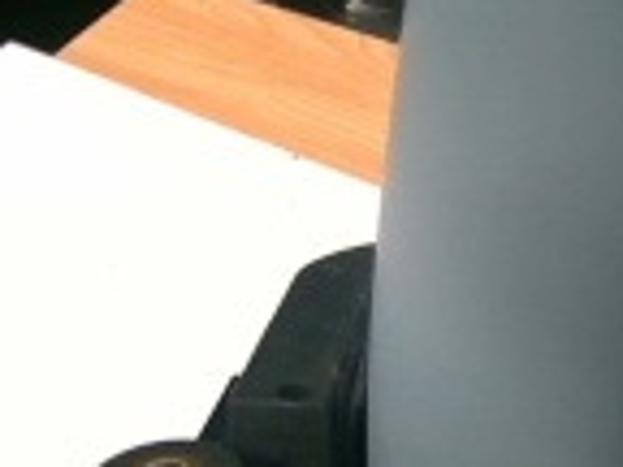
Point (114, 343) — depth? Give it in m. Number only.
0.373
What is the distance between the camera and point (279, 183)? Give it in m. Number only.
0.411
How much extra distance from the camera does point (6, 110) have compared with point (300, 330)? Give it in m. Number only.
0.404
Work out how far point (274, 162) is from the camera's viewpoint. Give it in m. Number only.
0.421
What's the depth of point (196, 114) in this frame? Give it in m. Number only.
0.457
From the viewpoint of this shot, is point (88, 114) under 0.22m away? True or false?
false
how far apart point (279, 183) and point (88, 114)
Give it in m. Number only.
0.115
